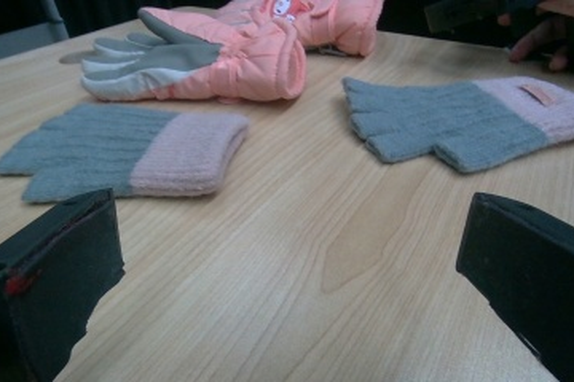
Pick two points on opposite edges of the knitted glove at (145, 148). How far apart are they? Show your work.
Physical size ~ 15.9 cm
Edges: (3, 155), (239, 145)
Apparent size = sqrt((239 - 3)**2 + (155 - 145)**2) = 236 px
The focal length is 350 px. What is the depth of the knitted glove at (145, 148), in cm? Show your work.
Distance = focal length * physical size / apparent size = 350 * 15.9 / 236 = 23.6 cm
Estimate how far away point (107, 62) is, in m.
0.314
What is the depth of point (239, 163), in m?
0.224
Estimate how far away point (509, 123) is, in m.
0.229
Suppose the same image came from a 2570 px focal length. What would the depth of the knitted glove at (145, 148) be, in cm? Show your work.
Distance = focal length * physical size / apparent size = 2570 * 15.9 / 236 = 173.1 cm
